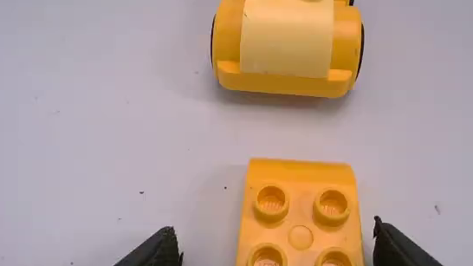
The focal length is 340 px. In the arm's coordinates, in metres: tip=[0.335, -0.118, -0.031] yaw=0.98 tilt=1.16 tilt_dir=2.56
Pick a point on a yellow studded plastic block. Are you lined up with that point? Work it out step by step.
Yellow studded plastic block: pixel (301, 237)
Spot straight below the gripper: (276, 243)
Gap right in the picture ≈ 0.006 m
Gap up in the picture ≈ -0.002 m
Picture right, in the arm's axes = (cos(yaw), sin(yaw)) = (cos(0.98), sin(0.98)) = (0.557, 0.830)
Picture up, in the arm's axes = (-sin(yaw), cos(yaw)) = (-0.830, 0.557)
Move = gap right × picture right + gap up × picture up = 0.006 × (0.557, 0.830) + (-0.002) × (-0.830, 0.557) = (0.005, 0.004) m
New position = tip + move = (0.335, -0.118) + (0.005, 0.004) = (0.340, -0.114) m
Distance to move = √(0.005² + 0.004²) = 0.006 m
Lined up (within 0.02 m)? 0.006 < 0.02, so yes
